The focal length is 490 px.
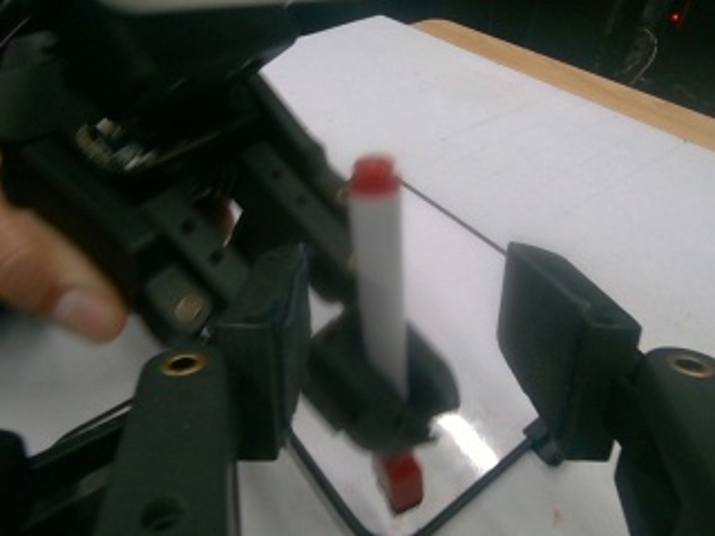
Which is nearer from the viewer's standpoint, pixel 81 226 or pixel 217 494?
pixel 217 494

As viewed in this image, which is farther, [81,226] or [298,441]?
[298,441]

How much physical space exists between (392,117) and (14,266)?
333mm

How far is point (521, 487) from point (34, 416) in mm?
212

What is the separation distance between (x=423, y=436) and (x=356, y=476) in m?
0.079

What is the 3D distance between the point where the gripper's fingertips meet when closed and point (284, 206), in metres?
0.062

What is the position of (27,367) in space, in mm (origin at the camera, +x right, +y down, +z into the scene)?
(-161, 49, 238)

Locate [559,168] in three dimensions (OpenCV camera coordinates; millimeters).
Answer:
(149, -73, 352)

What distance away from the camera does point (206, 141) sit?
150 millimetres

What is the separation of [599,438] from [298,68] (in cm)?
48.5

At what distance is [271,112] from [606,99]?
16.43 inches

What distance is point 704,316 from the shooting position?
248 millimetres

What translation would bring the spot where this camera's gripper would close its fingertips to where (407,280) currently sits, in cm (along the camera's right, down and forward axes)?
(1.7, -0.2, 15.7)

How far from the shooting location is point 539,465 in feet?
0.640

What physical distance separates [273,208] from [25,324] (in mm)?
184

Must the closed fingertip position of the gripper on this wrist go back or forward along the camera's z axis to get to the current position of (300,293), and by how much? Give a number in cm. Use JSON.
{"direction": "back", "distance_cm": 2.2}

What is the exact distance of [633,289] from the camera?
0.865ft

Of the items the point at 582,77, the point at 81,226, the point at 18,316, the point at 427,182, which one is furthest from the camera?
the point at 582,77

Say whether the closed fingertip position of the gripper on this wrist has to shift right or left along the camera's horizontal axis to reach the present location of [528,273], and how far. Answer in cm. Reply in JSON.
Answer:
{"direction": "right", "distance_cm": 2.1}

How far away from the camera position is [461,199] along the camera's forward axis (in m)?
0.327

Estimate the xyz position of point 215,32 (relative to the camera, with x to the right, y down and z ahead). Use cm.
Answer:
(-3.7, -6.1, 12.6)

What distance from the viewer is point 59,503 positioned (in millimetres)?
60

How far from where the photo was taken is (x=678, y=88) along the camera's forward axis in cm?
156.7

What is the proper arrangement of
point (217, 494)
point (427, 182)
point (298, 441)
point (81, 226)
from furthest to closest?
point (427, 182) > point (298, 441) > point (81, 226) > point (217, 494)

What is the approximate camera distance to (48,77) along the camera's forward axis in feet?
0.446

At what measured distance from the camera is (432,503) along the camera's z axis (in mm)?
183

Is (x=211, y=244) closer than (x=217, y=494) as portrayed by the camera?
No
